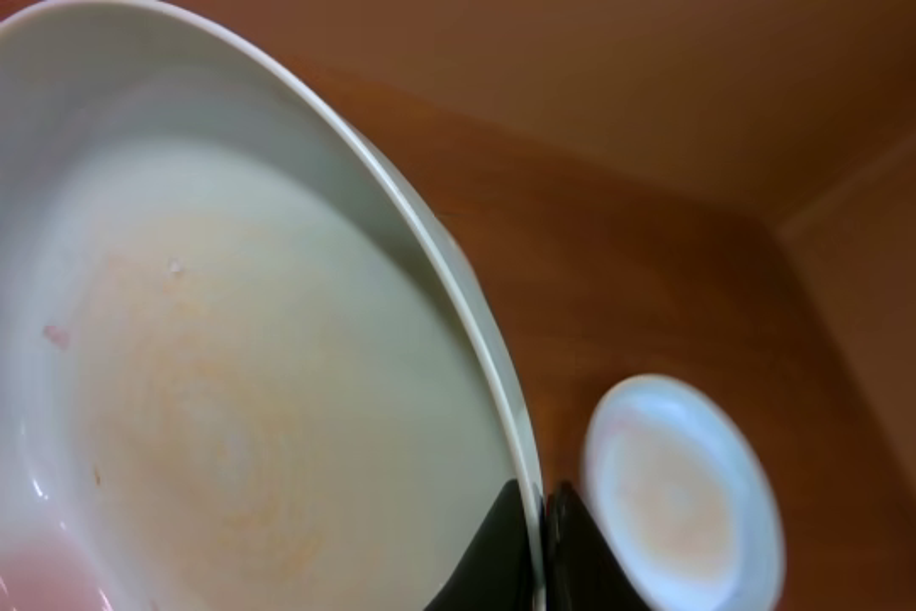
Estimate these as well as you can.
Find: distance between gripper tips and the pale mint-green plate at (223, 374). Answer in centimetres. Don't use digits.
nine centimetres
